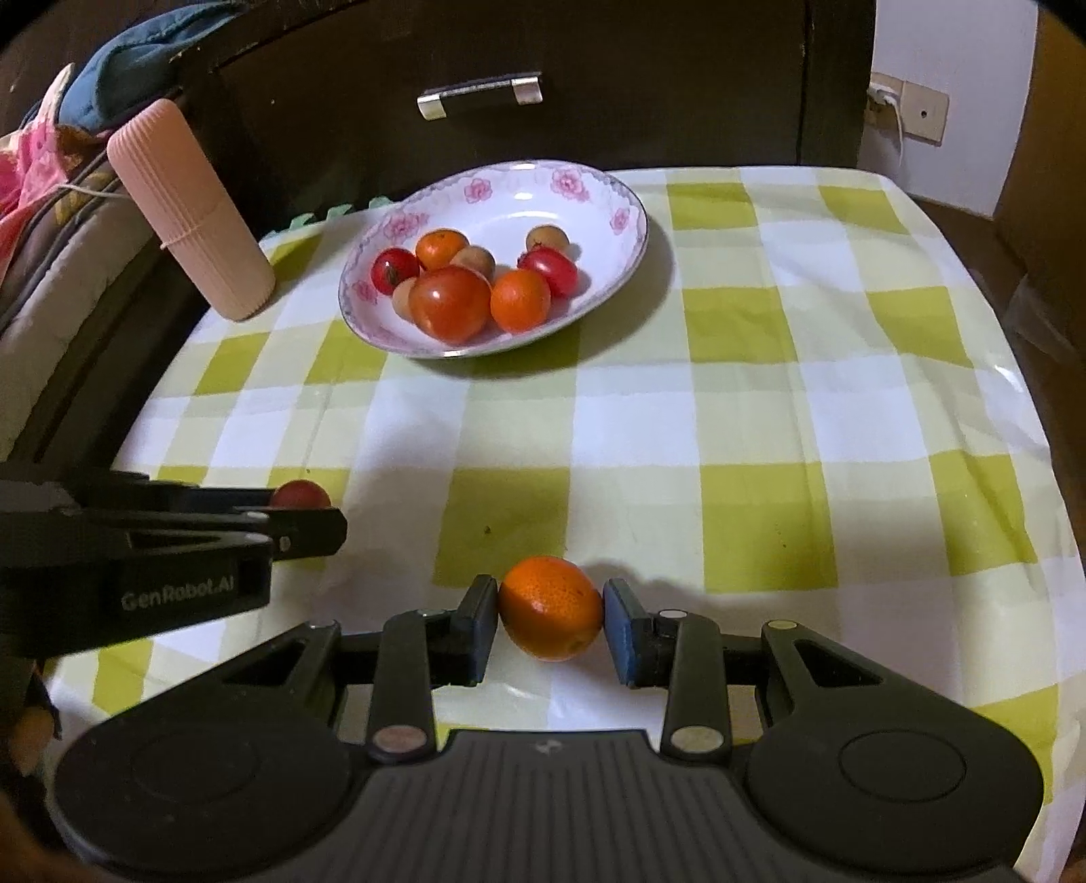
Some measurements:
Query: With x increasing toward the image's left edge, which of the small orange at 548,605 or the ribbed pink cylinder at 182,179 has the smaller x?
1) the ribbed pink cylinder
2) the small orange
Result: 2
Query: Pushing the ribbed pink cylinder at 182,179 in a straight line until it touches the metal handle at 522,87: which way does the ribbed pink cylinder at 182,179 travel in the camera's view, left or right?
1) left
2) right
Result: 2
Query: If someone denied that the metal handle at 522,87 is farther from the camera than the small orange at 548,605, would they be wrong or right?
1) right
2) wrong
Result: 2
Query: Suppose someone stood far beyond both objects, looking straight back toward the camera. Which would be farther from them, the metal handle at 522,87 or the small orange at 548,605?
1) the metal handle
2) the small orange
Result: 2
